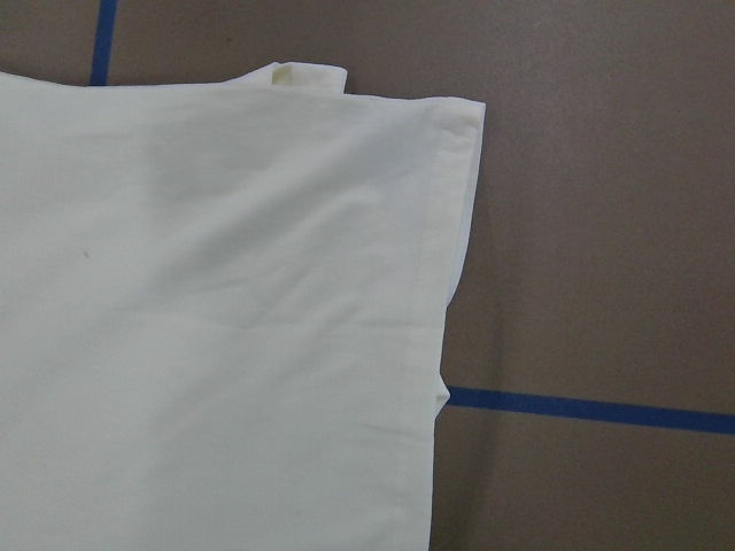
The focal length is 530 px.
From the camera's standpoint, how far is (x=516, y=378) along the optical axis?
277 mm

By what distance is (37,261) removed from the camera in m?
0.292

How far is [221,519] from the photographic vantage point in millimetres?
274

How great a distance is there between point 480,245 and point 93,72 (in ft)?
0.791

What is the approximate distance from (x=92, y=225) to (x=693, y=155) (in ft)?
1.064

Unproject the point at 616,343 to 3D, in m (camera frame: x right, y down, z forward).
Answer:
(0.128, 0.036, 0.276)

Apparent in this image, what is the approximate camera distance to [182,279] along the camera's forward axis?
0.921 feet

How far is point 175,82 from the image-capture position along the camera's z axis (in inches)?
11.91

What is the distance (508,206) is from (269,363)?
15.2 centimetres

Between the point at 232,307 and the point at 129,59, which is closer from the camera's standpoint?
the point at 232,307

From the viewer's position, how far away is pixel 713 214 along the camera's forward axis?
0.278 meters

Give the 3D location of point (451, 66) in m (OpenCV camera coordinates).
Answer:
(0.046, -0.114, 0.292)

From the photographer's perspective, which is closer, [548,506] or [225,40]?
[548,506]

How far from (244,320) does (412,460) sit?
11.3cm

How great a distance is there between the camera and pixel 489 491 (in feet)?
0.896

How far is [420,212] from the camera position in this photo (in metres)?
0.285

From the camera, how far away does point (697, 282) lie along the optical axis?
0.904ft

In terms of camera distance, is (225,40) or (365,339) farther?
(225,40)

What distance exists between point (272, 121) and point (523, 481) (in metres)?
0.231

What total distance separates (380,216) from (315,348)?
0.259 feet

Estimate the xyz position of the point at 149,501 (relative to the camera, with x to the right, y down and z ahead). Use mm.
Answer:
(-114, 119, 277)
